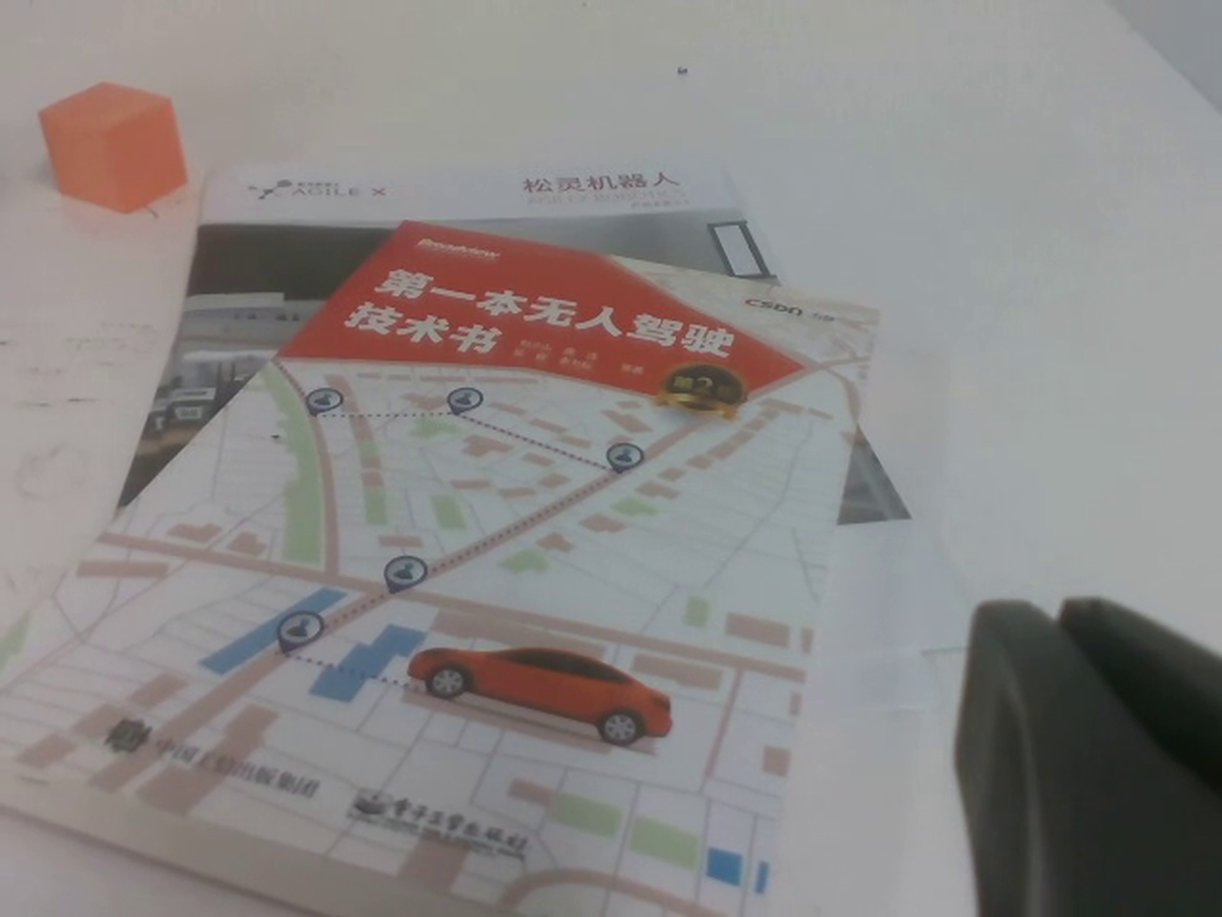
What depth would a depth sensor at the camera report for the map book? Use a full sentence.

Looking through the camera, the map book is about 30.1 cm away.

Hey, how wide's the orange cube? Use a full sentence.

The orange cube is roughly 5.1 cm across.

Let me check the distance from the map book at (499, 554) to the orange cube at (115, 144). Use a full sentence.

The Euclidean distance from the map book to the orange cube measures 26.2 cm.

What's the camera depth reading for the orange cube? Use a full sentence.

The orange cube sits 44.8 cm from the camera.

